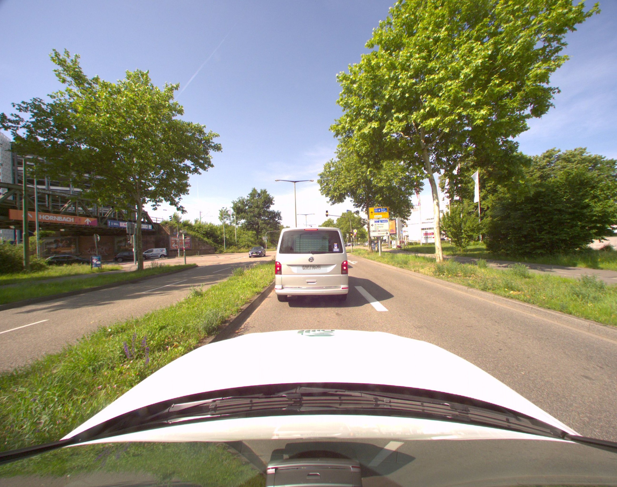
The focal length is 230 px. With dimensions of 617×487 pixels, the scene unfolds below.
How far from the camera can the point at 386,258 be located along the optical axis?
18.2 meters

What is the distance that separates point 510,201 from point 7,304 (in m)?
25.0

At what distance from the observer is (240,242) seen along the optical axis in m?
58.6

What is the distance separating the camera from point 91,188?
16445mm

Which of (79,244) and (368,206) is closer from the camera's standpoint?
(368,206)

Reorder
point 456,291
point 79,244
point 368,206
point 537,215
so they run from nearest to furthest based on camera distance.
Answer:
point 456,291
point 537,215
point 368,206
point 79,244

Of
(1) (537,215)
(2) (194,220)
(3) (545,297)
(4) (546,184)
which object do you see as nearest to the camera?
(3) (545,297)

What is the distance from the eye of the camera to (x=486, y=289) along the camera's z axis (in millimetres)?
6384

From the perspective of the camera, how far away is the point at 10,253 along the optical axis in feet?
54.9

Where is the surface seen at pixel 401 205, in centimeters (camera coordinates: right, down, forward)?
(886, -359, 2306)

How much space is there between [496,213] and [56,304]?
2339 cm

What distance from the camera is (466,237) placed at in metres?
22.5

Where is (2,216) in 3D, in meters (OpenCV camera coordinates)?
(-32.30, -2.68, 24.04)

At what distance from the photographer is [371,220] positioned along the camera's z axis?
2342 cm

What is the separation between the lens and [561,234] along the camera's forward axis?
1286 centimetres

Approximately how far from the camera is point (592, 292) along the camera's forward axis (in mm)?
5633

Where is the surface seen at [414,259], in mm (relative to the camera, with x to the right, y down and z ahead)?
(7343, 1245, 16717)

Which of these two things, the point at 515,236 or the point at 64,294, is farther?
the point at 515,236

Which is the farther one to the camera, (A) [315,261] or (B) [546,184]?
(B) [546,184]

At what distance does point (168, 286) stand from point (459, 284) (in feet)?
36.3

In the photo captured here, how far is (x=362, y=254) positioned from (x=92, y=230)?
1623 inches

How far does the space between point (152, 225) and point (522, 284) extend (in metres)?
52.1

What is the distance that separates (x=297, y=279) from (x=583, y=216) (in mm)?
16644
